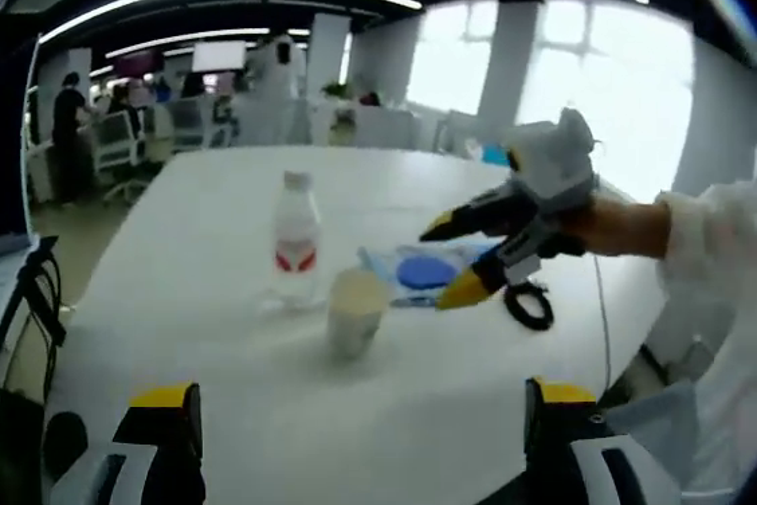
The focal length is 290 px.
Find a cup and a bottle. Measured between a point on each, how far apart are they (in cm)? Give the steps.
Cup: pixel (359, 302), depth ≈ 27.7 cm
Bottle: pixel (295, 222), depth ≈ 29.0 cm
Difference in the image plane ≈ 10.4 cm
Depth difference = 29.0 - 27.7 = 1.3 cm
Straight-line distance = √(difference in the image plane² + depth difference²) = √(10.4² + 1.3²) = 10.5 cm
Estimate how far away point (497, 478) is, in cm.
19.8
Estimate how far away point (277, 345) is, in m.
0.310
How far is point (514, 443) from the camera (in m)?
0.230
